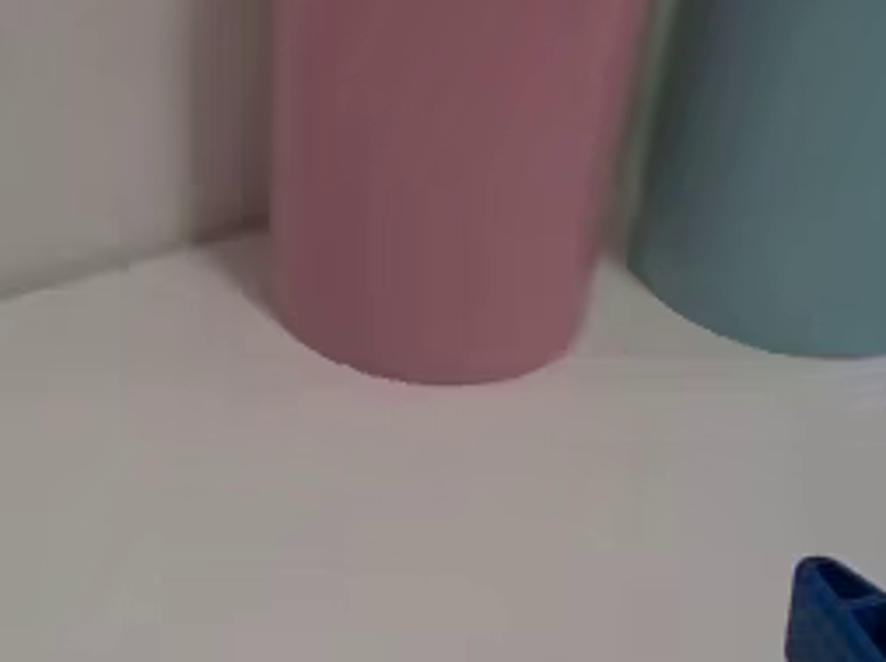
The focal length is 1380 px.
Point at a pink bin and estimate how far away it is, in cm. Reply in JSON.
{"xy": [460, 19], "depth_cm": 49.9}
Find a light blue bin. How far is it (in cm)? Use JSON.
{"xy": [856, 33], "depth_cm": 53.9}
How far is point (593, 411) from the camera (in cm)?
57.2
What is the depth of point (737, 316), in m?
0.619
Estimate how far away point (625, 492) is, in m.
0.529
